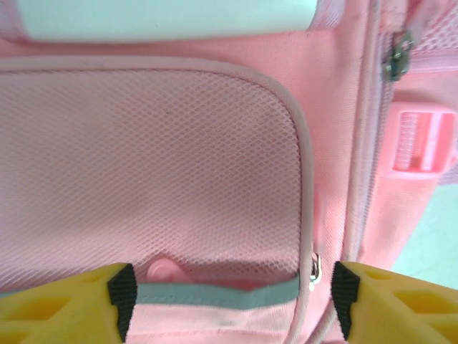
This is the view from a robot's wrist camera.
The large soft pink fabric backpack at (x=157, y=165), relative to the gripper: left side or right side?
left
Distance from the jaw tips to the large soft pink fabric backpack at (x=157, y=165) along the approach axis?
~0.028 m
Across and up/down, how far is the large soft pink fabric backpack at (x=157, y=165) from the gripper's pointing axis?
left 0.029 m, up 0.028 m
